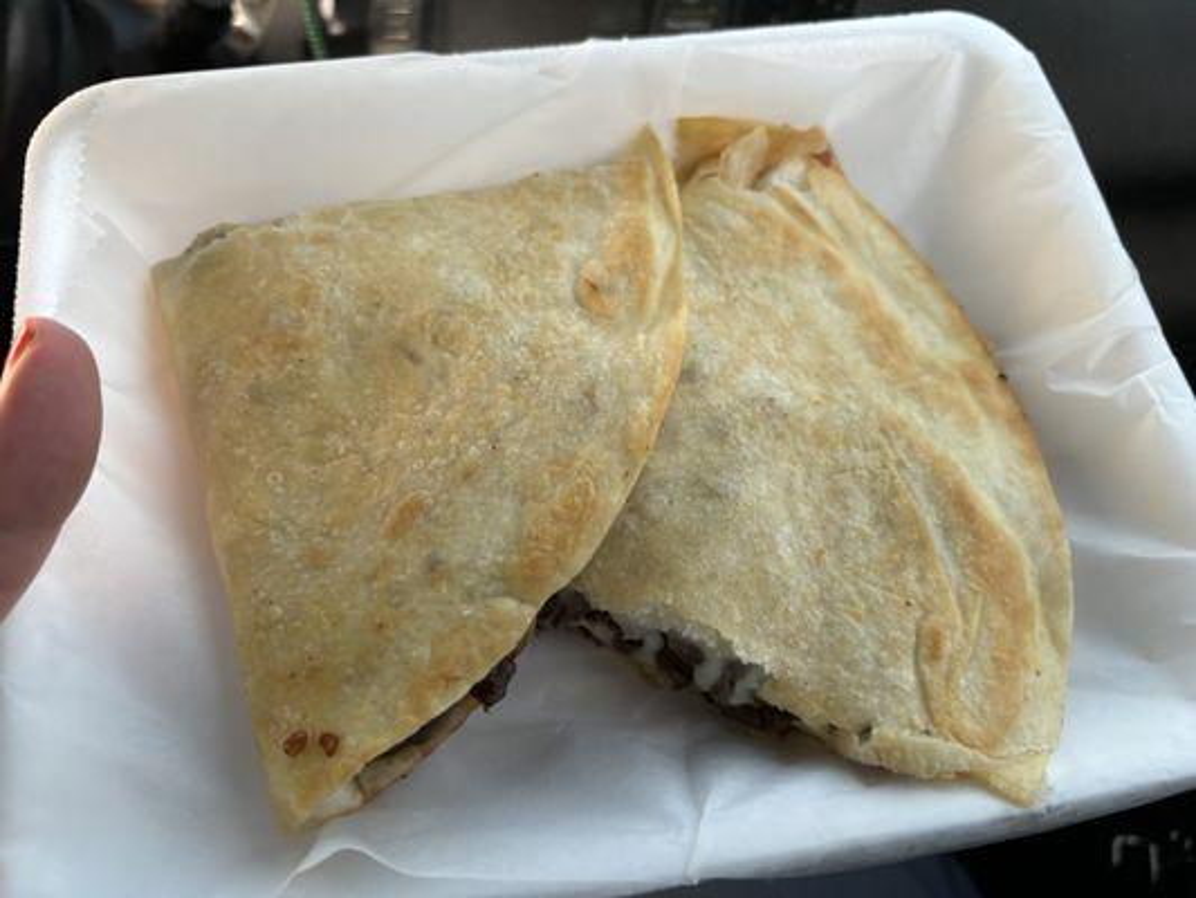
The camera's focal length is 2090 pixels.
Does a 7 inches opening suffice to grasp the browned tortilla half @ (418, 443) across its width? Answer: yes
Depth to the browned tortilla half @ (418, 443), please. (Unit: inches) Round it. Spell it out. Answer: seventeen inches
From the image, estimate how long the browned tortilla half @ (418, 443) really is. (Unit: inches) Round it. Spell it out. Answer: six inches
